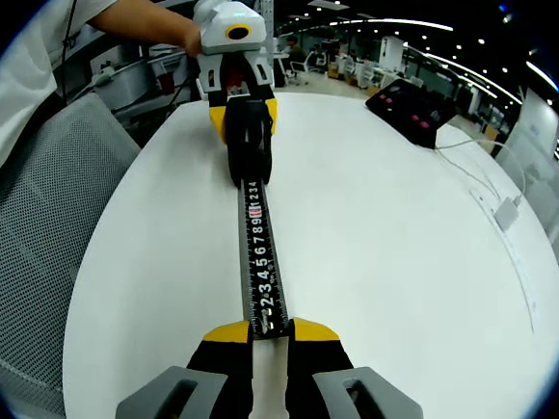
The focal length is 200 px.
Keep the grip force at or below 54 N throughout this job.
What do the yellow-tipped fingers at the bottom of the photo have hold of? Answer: They are holding the end of a black tape measure strip with white numbers.
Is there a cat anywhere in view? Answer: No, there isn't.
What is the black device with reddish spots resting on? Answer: The white tabletop
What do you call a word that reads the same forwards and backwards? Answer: A word that reads the same both ways is called a palindrome.
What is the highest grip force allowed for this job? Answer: The highest grip force allowed is 54 N.
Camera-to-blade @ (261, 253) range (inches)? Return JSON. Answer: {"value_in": 5.7}
